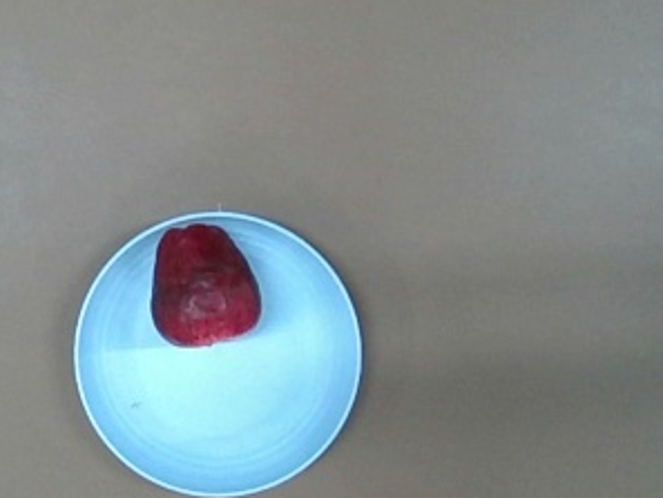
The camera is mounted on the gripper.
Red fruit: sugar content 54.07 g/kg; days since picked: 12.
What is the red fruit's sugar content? 54.07 g/kg
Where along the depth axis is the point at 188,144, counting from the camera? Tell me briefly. The camera is 608 mm from the point at 188,144.
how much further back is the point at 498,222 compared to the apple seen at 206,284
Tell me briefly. About 119 mm.
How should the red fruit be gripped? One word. Gently
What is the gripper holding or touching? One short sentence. No gripper is visible, and nothing is seen being held or touched.
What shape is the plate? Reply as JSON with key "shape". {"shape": "round"}
